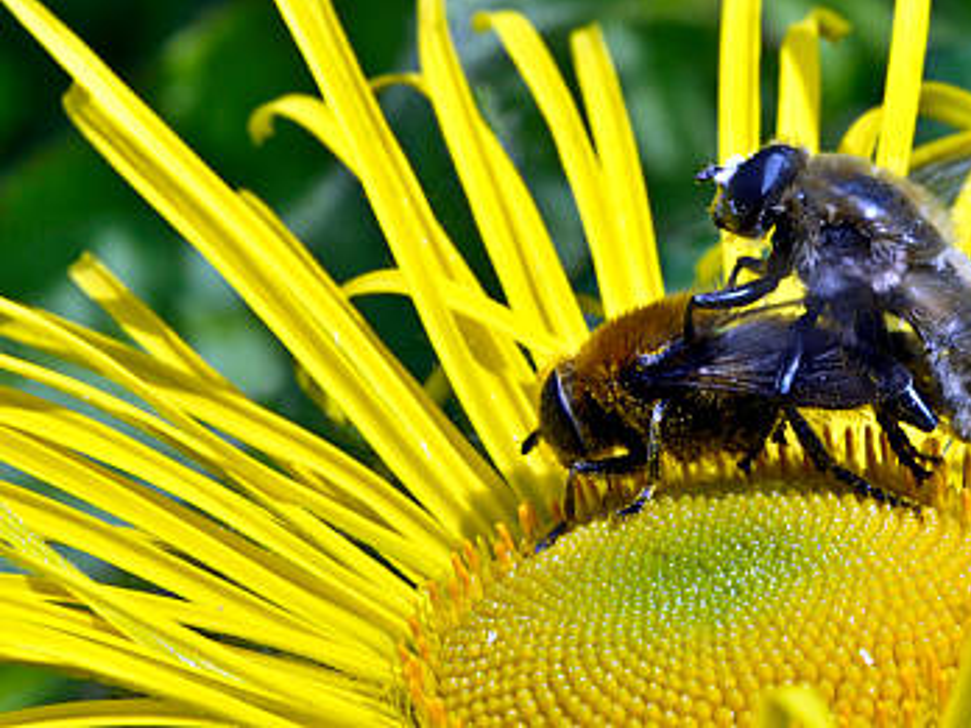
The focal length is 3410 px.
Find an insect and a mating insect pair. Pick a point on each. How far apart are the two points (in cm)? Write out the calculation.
Insect: pixel (718, 394), depth ≈ 12.3 cm
Mating insect pair: pixel (810, 347), depth ≈ 12.2 cm
Offset in the image plane ≈ 0.4 cm
Depth offset = 12.3 - 12.2 = 0.1 cm
Distance = √(offset in the image plane² + depth offset²) = √(0.4² + 0.1²) = 0.4 cm
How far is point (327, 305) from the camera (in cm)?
12.6
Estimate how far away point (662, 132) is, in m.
0.174
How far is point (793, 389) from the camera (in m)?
0.121
